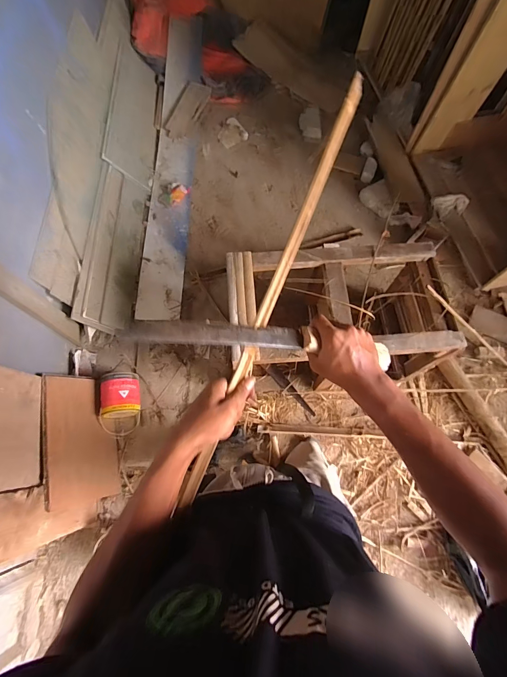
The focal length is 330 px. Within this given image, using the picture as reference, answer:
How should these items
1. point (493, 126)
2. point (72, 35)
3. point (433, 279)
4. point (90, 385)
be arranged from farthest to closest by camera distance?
point (493, 126), point (72, 35), point (90, 385), point (433, 279)

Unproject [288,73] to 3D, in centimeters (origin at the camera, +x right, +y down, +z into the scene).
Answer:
(22.9, -175.6, 216.3)

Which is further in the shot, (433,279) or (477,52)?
(477,52)

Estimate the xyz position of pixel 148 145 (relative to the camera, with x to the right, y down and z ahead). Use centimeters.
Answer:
(-61.4, -113.0, 191.2)

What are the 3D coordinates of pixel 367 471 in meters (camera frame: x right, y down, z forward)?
(0.482, 0.558, 1.370)

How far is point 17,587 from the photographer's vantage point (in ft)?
3.786

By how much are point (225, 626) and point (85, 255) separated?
60.13 inches

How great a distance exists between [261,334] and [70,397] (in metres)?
1.106

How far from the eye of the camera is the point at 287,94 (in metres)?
2.115

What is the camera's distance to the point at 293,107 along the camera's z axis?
2066mm

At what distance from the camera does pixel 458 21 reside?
1.488 metres

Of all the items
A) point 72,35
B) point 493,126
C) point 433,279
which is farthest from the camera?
point 493,126

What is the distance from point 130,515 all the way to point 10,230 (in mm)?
1156

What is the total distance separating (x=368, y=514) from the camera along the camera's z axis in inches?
52.18

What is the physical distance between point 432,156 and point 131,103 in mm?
1751

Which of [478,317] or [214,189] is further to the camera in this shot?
[214,189]

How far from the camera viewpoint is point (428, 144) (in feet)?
6.126

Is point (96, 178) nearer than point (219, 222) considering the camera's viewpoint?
Yes

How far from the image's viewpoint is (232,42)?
7.169 ft

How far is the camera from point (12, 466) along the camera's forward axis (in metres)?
1.000

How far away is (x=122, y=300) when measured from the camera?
1548 millimetres

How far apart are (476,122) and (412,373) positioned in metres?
1.523

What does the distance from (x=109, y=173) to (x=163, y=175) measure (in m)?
0.315
